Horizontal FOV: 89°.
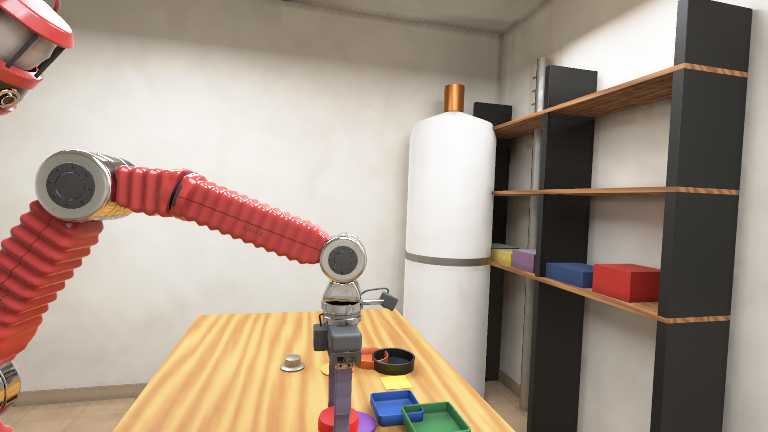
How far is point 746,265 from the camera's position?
1.421 meters

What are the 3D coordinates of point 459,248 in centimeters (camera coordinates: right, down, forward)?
(48.2, 20.8, 249.7)

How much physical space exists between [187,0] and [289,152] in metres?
1.154

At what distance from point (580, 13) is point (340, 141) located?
1683mm

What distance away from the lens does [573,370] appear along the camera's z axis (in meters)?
2.183

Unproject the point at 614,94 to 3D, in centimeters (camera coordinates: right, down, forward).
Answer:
(100.1, -52.8, 169.8)

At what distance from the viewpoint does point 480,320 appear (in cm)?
259.2

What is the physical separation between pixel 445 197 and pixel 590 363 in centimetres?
123.2

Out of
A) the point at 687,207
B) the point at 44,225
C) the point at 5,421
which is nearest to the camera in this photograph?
the point at 44,225

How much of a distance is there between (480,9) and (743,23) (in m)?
1.617

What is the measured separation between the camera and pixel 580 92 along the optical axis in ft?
6.920

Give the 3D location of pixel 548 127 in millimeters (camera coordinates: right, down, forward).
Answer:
(872, -469, 2072)

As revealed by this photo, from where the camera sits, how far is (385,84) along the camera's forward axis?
288.4 centimetres

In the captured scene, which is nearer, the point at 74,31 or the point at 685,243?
the point at 685,243

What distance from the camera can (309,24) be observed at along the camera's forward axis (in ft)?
8.968

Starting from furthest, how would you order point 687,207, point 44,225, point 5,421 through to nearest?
point 5,421, point 687,207, point 44,225

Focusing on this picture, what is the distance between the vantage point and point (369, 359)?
1.155 metres

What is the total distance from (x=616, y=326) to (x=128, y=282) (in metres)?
2.888

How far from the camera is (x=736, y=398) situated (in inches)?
56.76

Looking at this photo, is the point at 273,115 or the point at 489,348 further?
the point at 489,348

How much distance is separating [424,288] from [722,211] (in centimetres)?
157.5

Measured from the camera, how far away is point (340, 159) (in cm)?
283.0

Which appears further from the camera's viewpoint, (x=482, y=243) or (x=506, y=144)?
(x=506, y=144)
